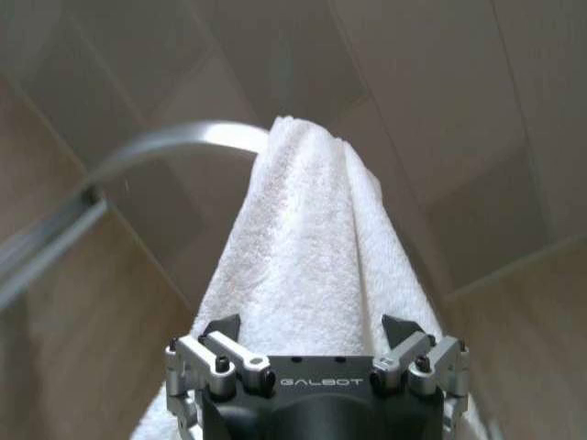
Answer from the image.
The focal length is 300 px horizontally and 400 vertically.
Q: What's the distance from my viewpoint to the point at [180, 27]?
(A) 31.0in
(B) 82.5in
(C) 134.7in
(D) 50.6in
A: A
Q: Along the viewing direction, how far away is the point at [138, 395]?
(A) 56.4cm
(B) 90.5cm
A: B
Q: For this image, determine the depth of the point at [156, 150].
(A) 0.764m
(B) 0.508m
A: B
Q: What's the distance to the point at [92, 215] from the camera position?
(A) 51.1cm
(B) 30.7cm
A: A
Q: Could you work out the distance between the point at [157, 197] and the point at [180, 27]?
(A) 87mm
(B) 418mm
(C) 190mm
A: B
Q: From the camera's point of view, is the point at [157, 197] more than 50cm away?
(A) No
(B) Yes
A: B
